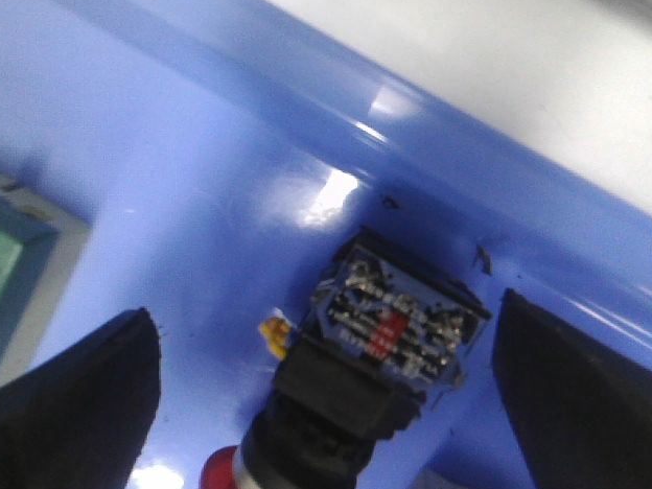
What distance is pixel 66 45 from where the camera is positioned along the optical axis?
14.6 centimetres

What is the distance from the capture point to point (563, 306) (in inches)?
5.51

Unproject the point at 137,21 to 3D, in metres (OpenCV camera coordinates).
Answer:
(-0.050, -0.059, 0.134)

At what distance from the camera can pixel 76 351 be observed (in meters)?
0.086

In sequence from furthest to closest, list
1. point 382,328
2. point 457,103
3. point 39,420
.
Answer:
point 457,103 > point 382,328 > point 39,420

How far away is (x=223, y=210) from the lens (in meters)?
0.148

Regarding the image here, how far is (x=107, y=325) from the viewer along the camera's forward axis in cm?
9.8

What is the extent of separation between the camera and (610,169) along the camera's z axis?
137 millimetres

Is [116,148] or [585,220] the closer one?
[585,220]

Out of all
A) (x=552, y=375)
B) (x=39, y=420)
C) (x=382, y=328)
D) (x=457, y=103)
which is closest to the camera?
(x=39, y=420)

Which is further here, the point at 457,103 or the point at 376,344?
the point at 457,103

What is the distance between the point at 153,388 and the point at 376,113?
0.074 m

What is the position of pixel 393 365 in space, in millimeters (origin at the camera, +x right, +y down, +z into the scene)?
(15, 27, 116)

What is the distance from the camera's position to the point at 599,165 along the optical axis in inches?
5.40

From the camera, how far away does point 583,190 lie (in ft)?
0.358

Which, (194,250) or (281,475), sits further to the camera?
(194,250)

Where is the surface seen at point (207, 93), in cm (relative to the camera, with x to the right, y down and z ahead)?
(-3.3, -4.2, 14.3)

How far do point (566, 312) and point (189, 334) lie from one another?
0.107 metres

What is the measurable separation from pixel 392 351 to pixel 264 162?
64mm

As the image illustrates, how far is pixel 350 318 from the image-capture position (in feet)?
0.378

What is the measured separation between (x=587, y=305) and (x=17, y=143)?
0.551ft

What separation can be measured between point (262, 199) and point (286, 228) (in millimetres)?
11

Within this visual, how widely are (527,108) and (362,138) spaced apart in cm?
4.7
